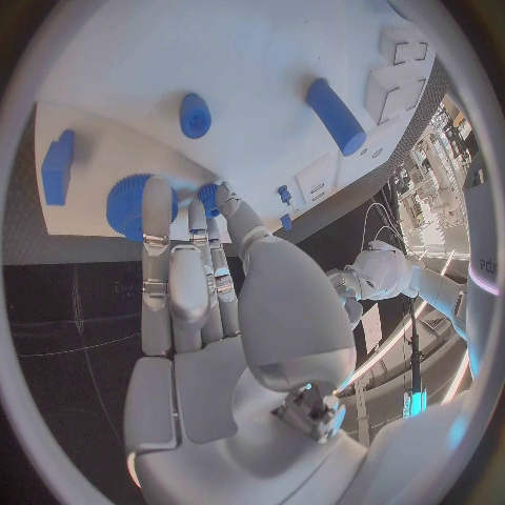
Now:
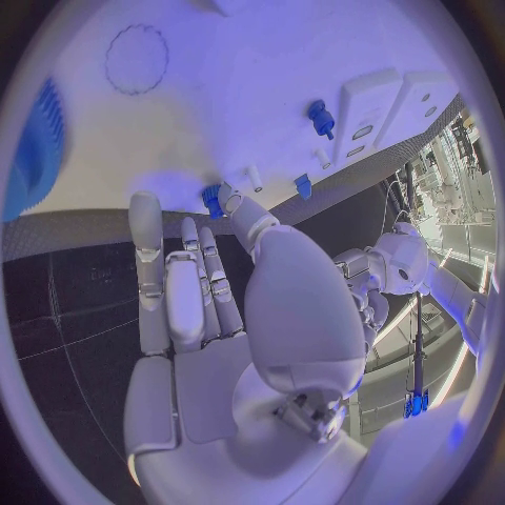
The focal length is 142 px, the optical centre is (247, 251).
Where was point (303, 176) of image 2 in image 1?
[285, 215]
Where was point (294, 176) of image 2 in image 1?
[279, 216]
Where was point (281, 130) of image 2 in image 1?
[264, 201]
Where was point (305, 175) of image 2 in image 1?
[287, 214]
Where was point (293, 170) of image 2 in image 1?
[276, 215]
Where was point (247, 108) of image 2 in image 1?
[246, 198]
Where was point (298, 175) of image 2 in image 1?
[282, 215]
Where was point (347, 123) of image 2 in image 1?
[302, 189]
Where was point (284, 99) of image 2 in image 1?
[263, 191]
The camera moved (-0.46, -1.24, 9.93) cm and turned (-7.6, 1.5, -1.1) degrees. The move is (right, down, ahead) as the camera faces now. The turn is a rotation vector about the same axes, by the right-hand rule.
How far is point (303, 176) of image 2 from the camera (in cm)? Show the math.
In image 1: (285, 215)
Lens distortion: too large to triangulate
Depth ≈ 16.8 cm
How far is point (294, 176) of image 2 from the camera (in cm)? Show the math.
In image 1: (279, 216)
Lens distortion: too large to triangulate
Depth ≈ 16.4 cm
